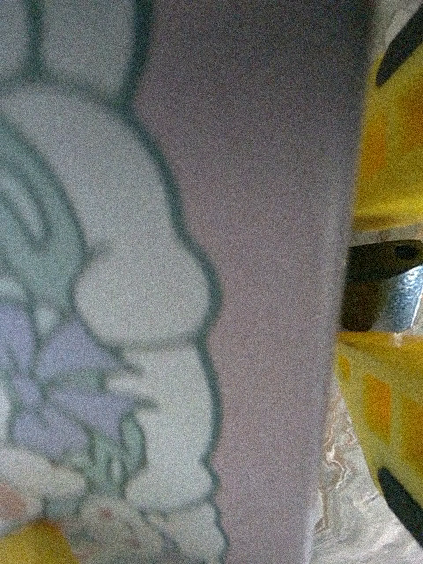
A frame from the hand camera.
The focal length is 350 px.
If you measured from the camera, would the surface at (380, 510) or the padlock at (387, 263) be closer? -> padlock at (387, 263)
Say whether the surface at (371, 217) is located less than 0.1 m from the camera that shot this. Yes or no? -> yes
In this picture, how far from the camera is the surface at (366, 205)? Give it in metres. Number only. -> 0.074
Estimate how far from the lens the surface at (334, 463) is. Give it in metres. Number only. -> 0.146
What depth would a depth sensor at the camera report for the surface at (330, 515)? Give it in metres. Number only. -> 0.166
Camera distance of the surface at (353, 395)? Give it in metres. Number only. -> 0.075
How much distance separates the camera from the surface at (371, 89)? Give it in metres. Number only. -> 0.065
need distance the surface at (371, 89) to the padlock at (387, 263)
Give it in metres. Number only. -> 0.040
